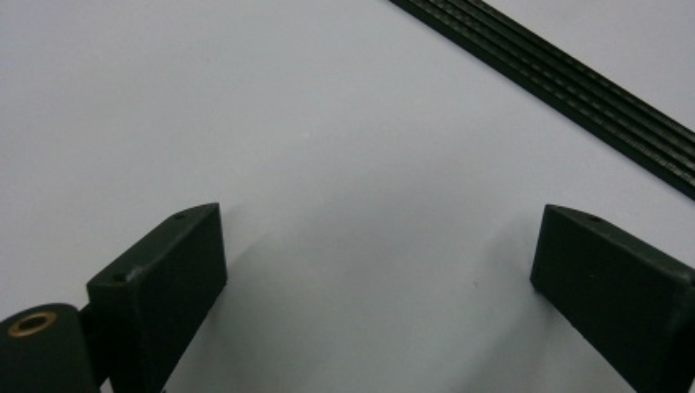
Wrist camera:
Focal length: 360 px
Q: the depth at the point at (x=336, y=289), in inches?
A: 4.0
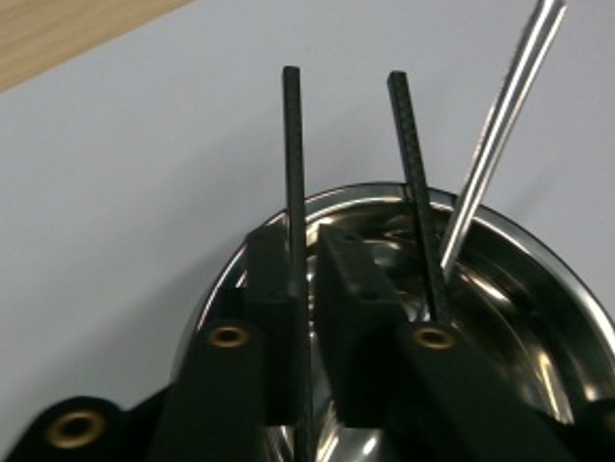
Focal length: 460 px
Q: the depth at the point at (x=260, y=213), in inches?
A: 8.2
